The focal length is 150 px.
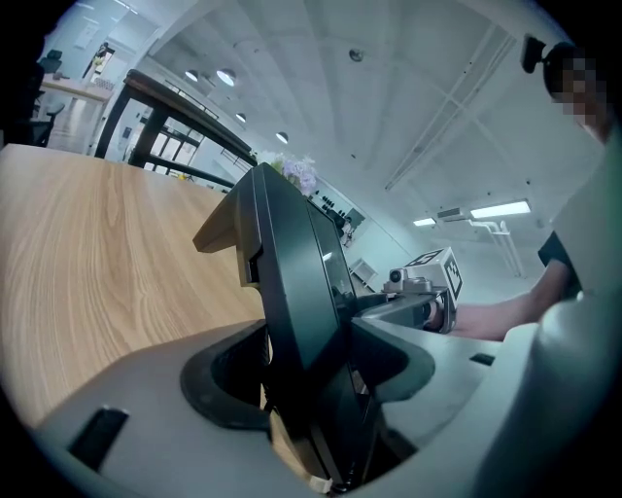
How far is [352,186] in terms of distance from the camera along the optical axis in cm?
497.7

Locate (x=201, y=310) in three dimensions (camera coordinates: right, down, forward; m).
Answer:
(-0.168, 0.095, 0.187)

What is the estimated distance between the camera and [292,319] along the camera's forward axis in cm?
6.9

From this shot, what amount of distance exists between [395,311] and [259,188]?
14.1cm

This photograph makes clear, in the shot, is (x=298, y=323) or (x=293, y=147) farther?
(x=293, y=147)

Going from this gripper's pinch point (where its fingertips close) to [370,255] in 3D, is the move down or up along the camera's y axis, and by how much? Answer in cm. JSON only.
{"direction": "down", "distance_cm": 17.1}

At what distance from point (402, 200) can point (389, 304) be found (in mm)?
5642

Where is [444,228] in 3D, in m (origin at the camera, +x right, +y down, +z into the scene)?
(3.956, -0.625, 3.416)

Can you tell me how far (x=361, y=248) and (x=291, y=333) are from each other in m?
5.521

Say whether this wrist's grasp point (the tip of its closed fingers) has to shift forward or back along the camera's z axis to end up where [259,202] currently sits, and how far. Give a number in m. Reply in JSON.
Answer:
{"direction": "back", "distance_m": 0.022}

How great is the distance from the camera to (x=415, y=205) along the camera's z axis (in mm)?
4109

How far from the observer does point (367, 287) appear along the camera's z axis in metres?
5.110

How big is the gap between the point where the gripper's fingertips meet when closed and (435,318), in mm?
143

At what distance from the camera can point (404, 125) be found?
206.7 cm

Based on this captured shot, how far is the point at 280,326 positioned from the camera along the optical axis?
71mm

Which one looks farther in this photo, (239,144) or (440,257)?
(239,144)

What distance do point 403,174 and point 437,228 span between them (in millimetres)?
2079

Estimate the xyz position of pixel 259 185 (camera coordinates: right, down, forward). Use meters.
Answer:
(-0.034, -0.043, 0.091)

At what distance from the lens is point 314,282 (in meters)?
0.089

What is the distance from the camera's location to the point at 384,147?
3.036 m

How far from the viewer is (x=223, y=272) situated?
0.283 m

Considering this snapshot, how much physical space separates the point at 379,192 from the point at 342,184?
4.515 ft

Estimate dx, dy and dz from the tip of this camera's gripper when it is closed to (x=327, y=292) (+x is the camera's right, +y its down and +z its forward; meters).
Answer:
(0.003, -0.025, -0.014)

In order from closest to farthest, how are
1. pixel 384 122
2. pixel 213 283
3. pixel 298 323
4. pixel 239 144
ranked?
pixel 298 323
pixel 213 283
pixel 239 144
pixel 384 122

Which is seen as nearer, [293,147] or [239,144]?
[239,144]

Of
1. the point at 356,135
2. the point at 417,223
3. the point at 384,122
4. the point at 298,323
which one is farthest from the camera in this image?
the point at 417,223

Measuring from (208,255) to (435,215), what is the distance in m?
4.277
